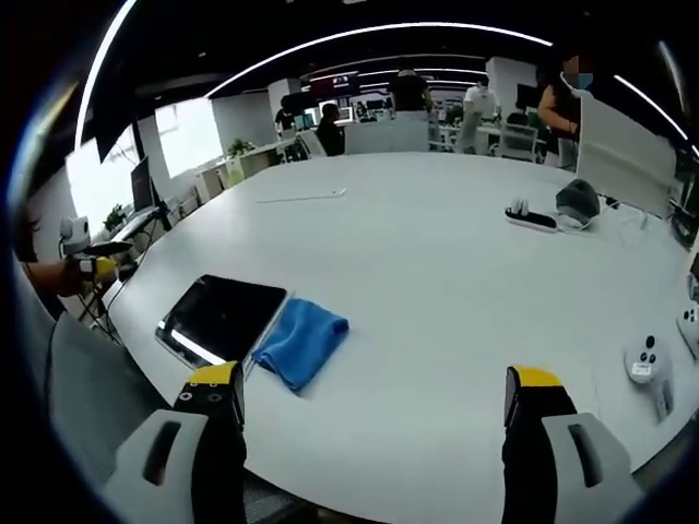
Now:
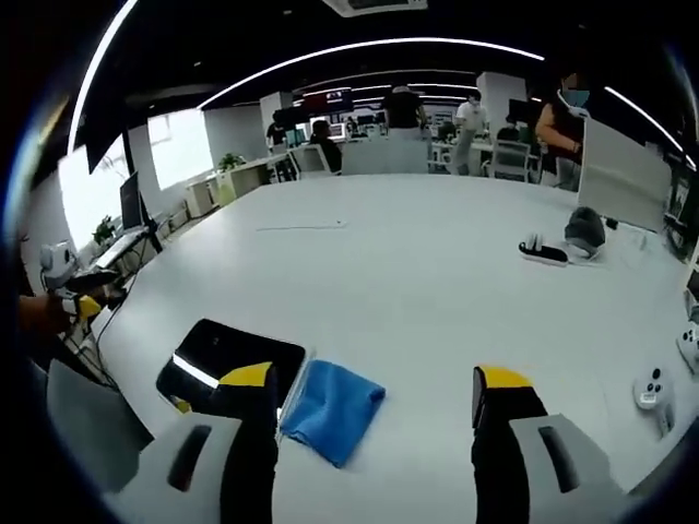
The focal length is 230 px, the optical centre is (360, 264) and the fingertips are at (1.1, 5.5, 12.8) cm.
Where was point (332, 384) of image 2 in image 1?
[301, 315]
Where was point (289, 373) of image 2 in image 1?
[269, 311]
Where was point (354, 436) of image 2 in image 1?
[314, 363]
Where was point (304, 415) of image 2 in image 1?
[273, 342]
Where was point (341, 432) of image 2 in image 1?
[302, 358]
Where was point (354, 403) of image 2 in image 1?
[317, 332]
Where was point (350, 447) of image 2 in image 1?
[309, 373]
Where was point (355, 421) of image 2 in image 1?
[316, 349]
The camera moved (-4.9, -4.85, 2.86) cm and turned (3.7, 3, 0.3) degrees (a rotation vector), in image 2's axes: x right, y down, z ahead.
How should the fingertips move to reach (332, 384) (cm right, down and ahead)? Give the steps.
In image 1: (301, 315)
Lens distortion: too large to triangulate
Depth by eye ≈ 20.8 cm
Right of the camera ≈ -2.8 cm
Down from the camera ≈ 12.1 cm
From the fingertips = (right, down, depth) − fingertips = (-2.8, 12.1, 20.8) − (1.1, 5.5, 12.8) = (-3.9, 6.6, 8.0) cm
Would closing now pinch that exact spot? no
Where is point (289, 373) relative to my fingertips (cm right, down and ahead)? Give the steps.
In image 1: (269, 311)
Lens distortion: too large to triangulate
Depth by eye ≈ 23.6 cm
Right of the camera ≈ -8.2 cm
Down from the camera ≈ 12.7 cm
From the fingertips = (right, down, depth) − fingertips = (-8.2, 12.7, 23.6) − (1.1, 5.5, 12.8) = (-9.3, 7.2, 10.8) cm
Would closing now pinch that exact spot? no
